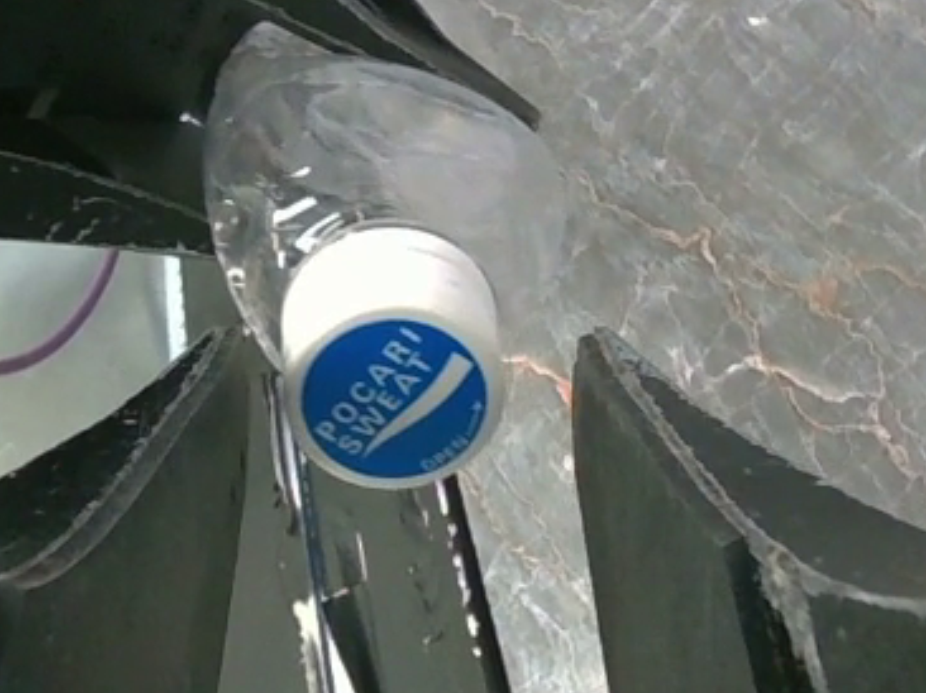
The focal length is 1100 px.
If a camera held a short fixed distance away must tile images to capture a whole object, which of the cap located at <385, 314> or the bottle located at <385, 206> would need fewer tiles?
The cap
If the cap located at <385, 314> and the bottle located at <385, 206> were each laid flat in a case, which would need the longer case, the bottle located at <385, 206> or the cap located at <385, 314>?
The bottle
